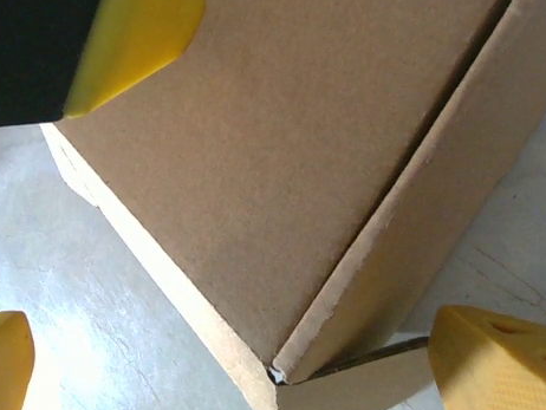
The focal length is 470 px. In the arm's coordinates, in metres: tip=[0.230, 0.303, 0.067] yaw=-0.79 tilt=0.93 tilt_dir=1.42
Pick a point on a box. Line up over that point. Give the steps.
Box: at (292, 176)
Going straight down, the gripper lands at: (237, 333)
Offset right in the picture ~ 0.013 m
Offset up in the picture ~ 0.032 m
Picture right, in the arm's axes = (cos(yaw), sin(yaw)) = (cos(-0.79), sin(-0.79)) = (0.704, -0.710)
Picture up, in the arm's axes = (-sin(yaw), cos(yaw)) = (0.710, 0.704)
Move = offset right * picture right + offset up * picture up = 0.013 * (0.704, -0.710) + 0.032 * (0.710, 0.704) = (0.032, 0.013) m
Target = tip + move = (0.230, 0.303) + (0.032, 0.013) = (0.262, 0.316) m
Length of the move = sqrt(0.032**2 + 0.013**2) = 0.035 m
Lined up before the move (within 0.02 m)? 0.035 >= 0.02, so no
